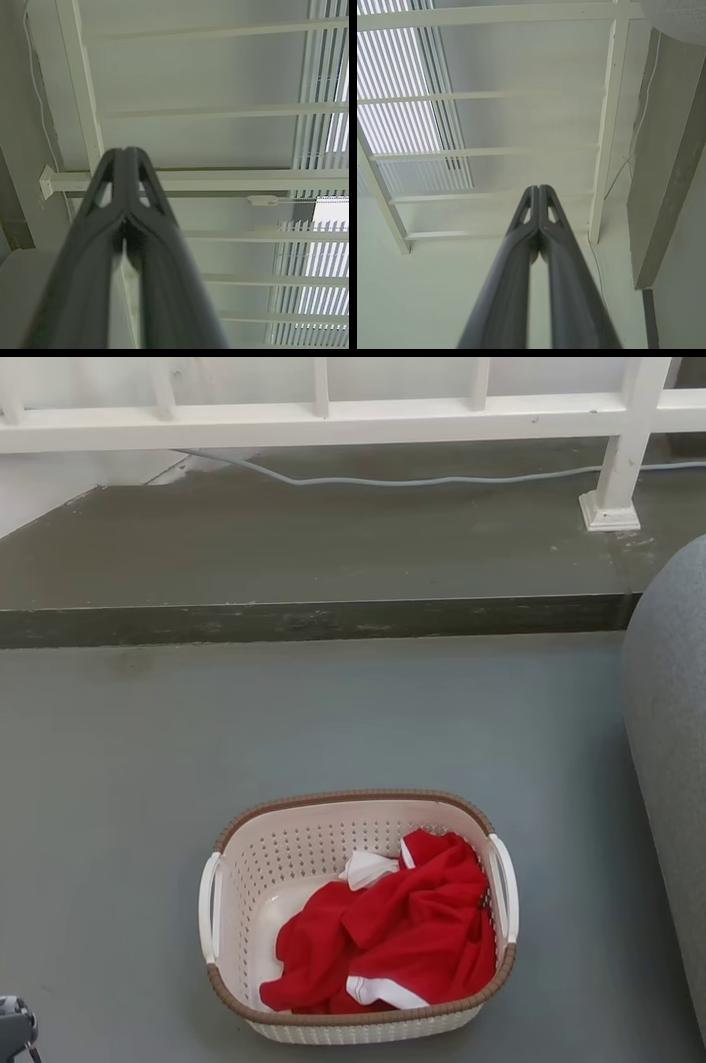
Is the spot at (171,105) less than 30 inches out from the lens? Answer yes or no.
no

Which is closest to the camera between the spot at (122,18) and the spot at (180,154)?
spot at (122,18)

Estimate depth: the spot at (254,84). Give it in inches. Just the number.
42.5

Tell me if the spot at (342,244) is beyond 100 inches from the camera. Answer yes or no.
no

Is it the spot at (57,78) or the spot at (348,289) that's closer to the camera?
spot at (57,78)

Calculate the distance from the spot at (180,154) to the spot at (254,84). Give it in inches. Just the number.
12.2

